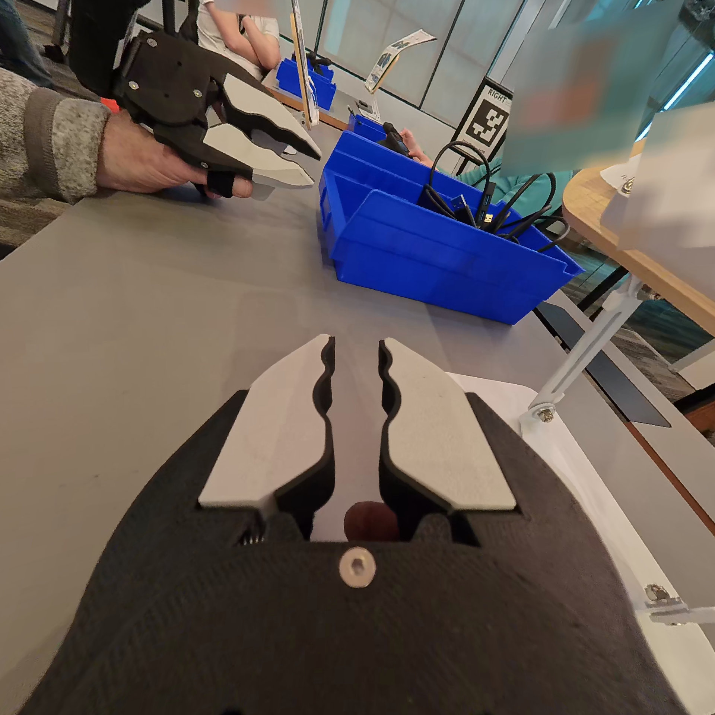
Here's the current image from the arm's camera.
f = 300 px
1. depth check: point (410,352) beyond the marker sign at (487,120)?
no
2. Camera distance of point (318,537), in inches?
6.1
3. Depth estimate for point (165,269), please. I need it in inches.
9.6
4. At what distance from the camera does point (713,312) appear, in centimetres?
12.3
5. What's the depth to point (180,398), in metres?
0.177
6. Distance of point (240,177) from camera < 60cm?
yes
